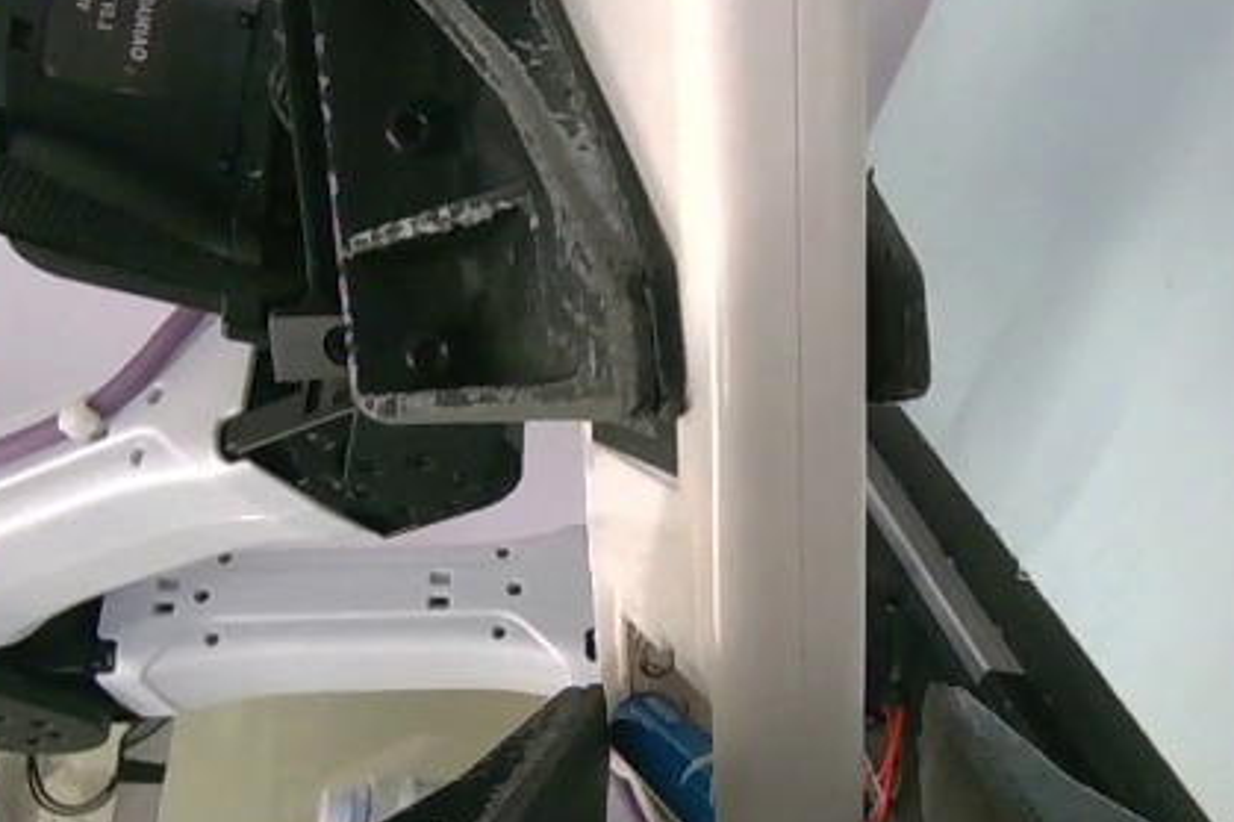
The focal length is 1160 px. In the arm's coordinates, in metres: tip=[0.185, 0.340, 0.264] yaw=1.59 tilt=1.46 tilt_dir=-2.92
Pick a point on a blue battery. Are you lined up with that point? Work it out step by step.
Blue battery: at (658, 740)
Where the gripper would land if lowered vertically: (763, 709)
Offset right in the picture ≈ 0.009 m (as if seen from straight overhead; perspective puts the point's pixel left of the landing spot)
Offset up in the picture ≈ -0.010 m
Picture right, in the arm's axes = (cos(yaw), sin(yaw)) = (cos(1.59), sin(1.59)) = (-0.019, 1.000)
Picture up, in the arm's axes = (-sin(yaw), cos(yaw)) = (-1.000, -0.019)
Move = offset right × picture right + offset up × picture up = 0.009 × (-0.019, 1.000) + (-0.010) × (-1.000, -0.019) = (0.010, 0.009) m
Goal = tip + move = (0.185, 0.340) + (0.010, 0.009) = (0.195, 0.349) m
Distance to move = √(0.010² + 0.009²) = 0.013 m
Lined up (within 0.02 m)? 0.013 < 0.02, so yes
